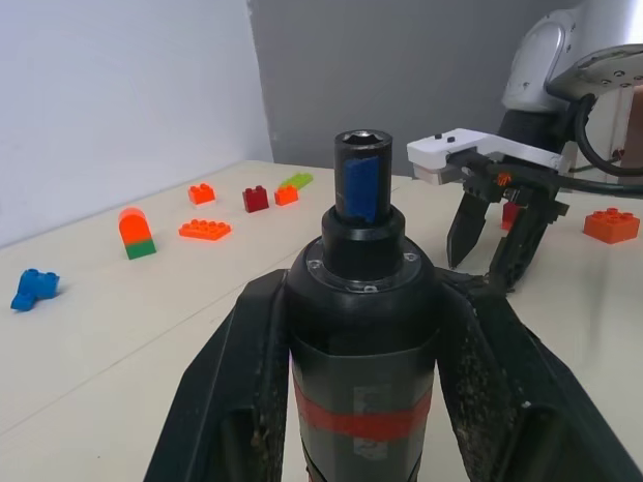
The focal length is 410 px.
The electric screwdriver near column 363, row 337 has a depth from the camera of 7.5 cm.
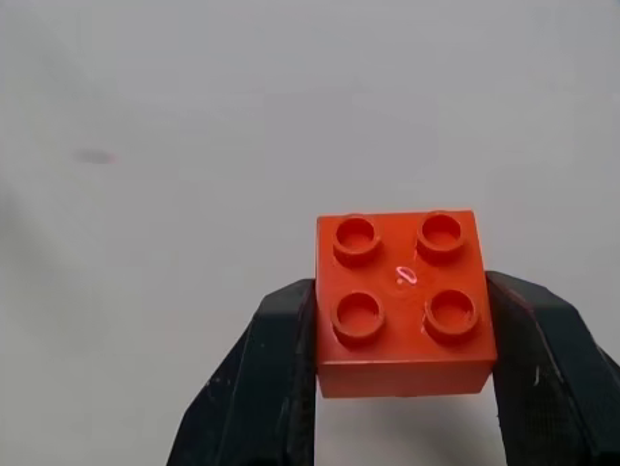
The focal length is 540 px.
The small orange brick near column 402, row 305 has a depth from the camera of 8.8 cm.
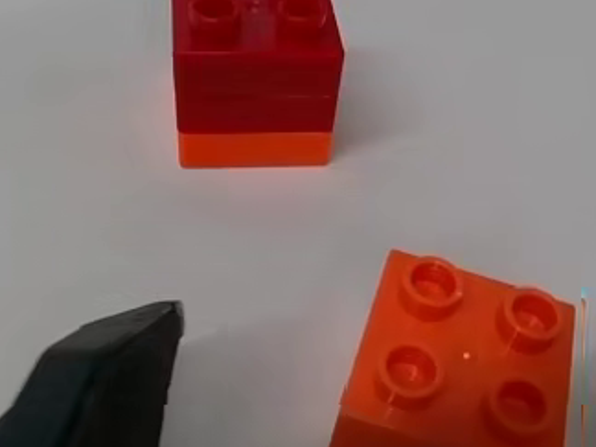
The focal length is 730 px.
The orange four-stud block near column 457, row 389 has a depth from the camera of 10.1 cm.
